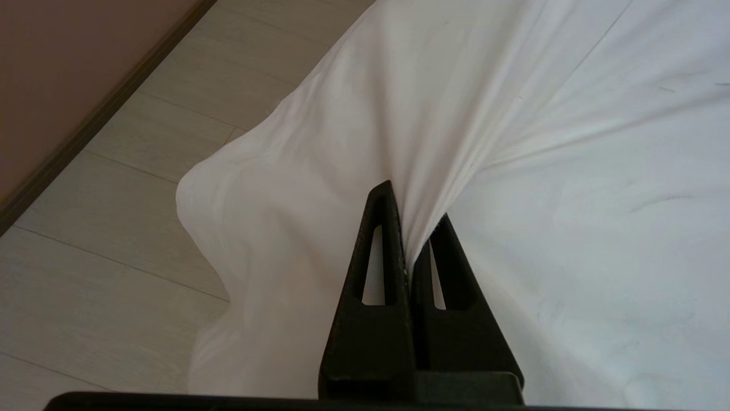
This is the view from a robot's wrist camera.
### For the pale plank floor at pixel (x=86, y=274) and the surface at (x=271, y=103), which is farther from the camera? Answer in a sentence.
Of the pale plank floor at pixel (x=86, y=274) and the surface at (x=271, y=103), the one farther from the camera is the surface at (x=271, y=103).

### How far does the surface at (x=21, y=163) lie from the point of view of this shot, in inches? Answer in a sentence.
The estimated depth of the surface at (x=21, y=163) from the camera is 26.0 in.

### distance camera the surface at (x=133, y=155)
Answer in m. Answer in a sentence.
In camera coordinates, the surface at (x=133, y=155) has a depth of 0.830 m.

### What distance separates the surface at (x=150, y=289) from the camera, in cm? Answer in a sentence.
Measured from the camera, the surface at (x=150, y=289) is 70.4 cm away.

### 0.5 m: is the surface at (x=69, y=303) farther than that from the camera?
yes

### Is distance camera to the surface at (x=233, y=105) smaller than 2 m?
yes

